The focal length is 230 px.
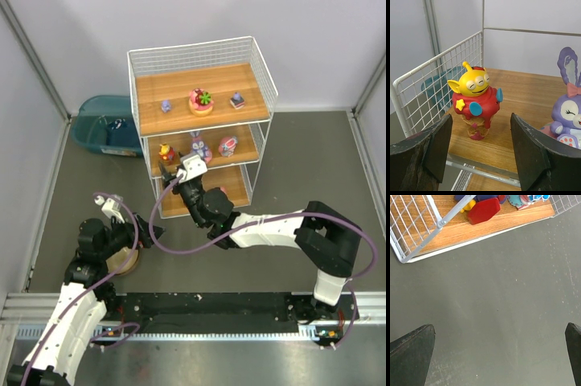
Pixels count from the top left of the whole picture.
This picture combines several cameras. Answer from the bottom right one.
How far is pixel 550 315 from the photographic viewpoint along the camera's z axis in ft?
1.16

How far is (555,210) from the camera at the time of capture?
43.0 centimetres

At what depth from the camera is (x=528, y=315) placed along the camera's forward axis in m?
0.32

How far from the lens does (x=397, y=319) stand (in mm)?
211

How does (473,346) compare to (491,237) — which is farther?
(491,237)

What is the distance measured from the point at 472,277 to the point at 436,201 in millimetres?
92

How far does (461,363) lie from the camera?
0.24 m

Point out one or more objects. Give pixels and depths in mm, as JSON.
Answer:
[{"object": "blue-and-red toy", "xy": [483, 198], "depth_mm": 241}]

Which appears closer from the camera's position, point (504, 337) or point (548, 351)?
point (504, 337)

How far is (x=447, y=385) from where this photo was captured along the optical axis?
0.735 ft

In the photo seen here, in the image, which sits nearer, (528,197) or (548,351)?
(528,197)

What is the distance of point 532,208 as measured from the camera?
0.36 meters

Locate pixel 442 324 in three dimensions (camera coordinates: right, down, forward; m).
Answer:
(-0.044, 0.035, 0.237)

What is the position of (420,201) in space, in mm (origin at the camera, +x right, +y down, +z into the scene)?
(-66, -90, 239)

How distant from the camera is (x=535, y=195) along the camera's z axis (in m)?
0.30

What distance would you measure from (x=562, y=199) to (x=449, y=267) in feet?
1.06

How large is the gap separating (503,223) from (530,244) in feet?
0.23

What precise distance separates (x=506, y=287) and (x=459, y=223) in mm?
102
